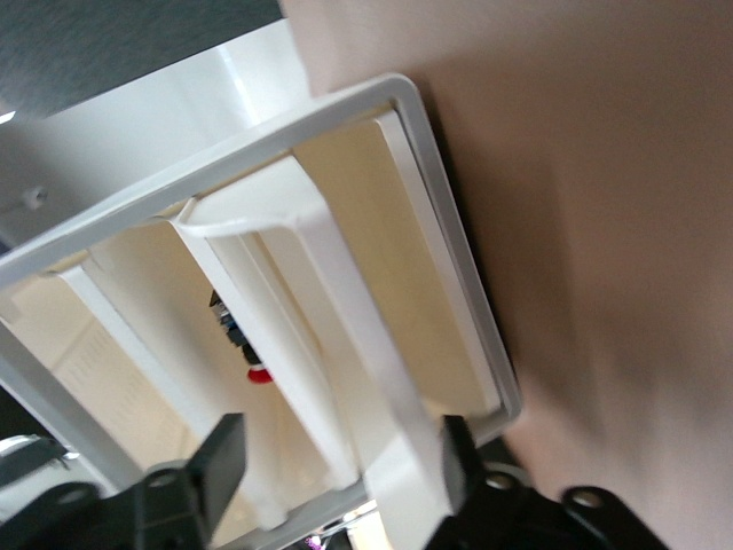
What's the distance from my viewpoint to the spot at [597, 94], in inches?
5
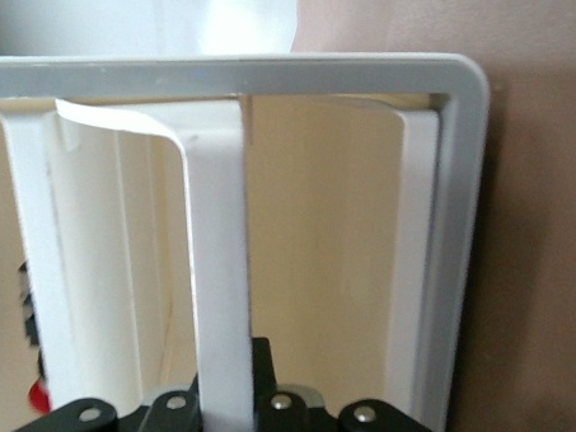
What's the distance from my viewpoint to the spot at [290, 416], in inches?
5
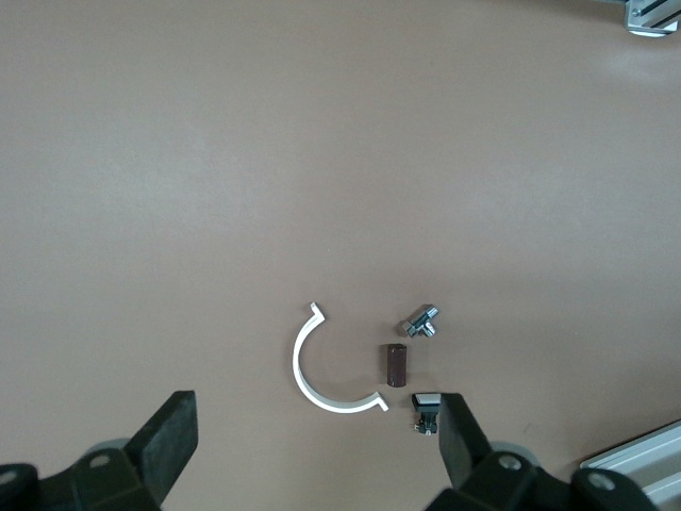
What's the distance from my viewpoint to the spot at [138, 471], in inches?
4
